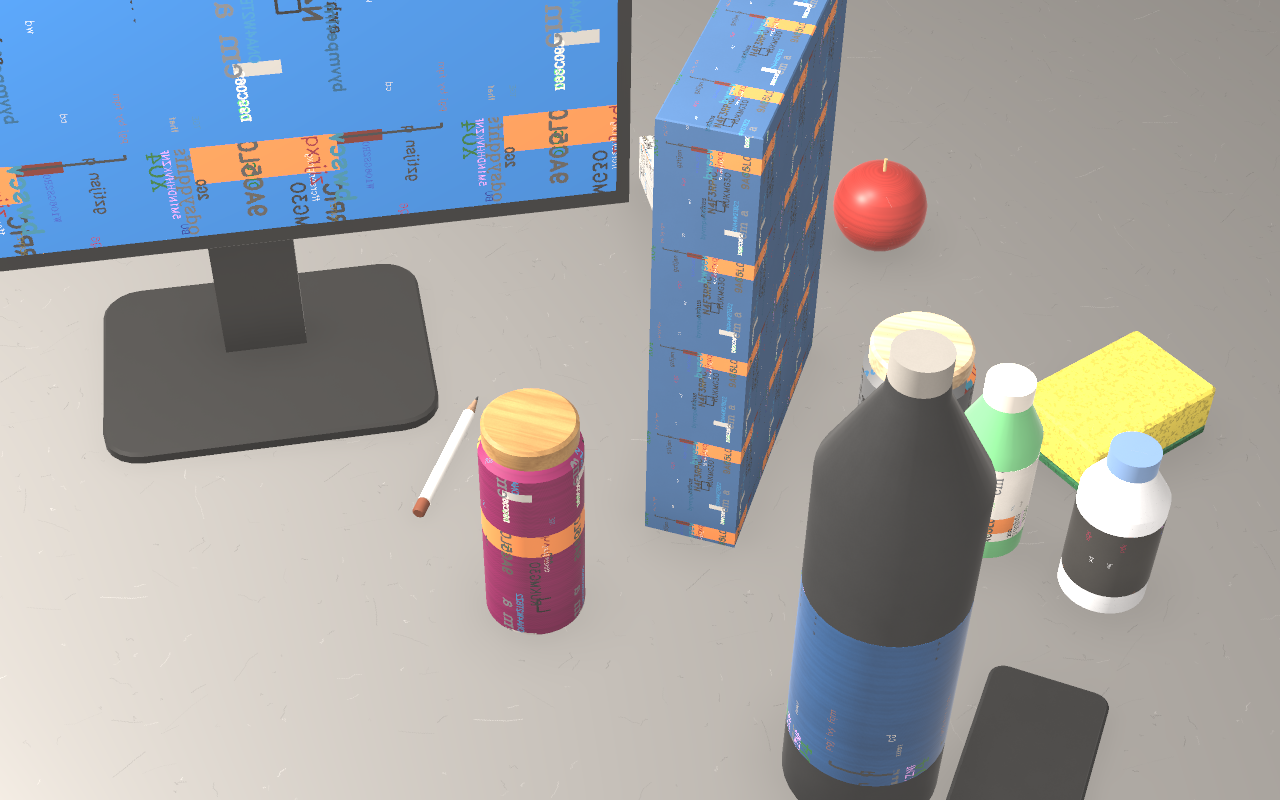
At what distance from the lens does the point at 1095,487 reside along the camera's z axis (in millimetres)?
1121

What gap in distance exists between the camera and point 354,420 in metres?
1.266

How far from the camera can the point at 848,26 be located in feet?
5.405

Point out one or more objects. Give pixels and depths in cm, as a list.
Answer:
- bottle [1116,526]: 111.6 cm
- monitor [279,165]: 120.7 cm

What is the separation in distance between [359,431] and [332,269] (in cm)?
16.8

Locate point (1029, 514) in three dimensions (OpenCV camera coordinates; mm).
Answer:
(249, 73, 1226)

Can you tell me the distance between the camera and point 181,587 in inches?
46.06

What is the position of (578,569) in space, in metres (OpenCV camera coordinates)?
(-0.036, 0.099, 1.123)

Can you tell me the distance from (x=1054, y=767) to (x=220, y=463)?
0.559 meters

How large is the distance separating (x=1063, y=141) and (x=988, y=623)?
1.700 feet

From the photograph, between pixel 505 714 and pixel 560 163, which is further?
pixel 560 163

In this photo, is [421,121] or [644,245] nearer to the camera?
[421,121]

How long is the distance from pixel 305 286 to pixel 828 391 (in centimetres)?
37.9

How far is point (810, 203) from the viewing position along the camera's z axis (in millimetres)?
1191

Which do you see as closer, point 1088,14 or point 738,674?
point 738,674

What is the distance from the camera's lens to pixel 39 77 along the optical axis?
1.131 m

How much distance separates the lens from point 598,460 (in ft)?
4.120

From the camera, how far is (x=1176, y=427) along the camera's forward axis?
4.114ft
